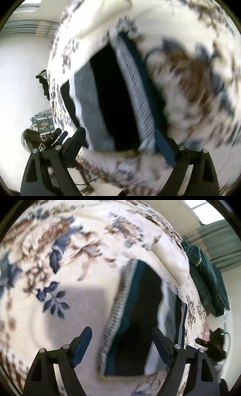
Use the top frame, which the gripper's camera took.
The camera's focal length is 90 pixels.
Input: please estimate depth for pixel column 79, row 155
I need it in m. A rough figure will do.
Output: roughly 0.36 metres
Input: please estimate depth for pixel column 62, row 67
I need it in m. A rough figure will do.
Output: roughly 0.38 metres
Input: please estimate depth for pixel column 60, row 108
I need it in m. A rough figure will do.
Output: roughly 0.45 metres
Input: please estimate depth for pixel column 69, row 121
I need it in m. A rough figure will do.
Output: roughly 0.38 metres
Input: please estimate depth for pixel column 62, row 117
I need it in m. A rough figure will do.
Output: roughly 0.44 metres
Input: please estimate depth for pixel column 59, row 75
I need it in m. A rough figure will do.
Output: roughly 0.42 metres
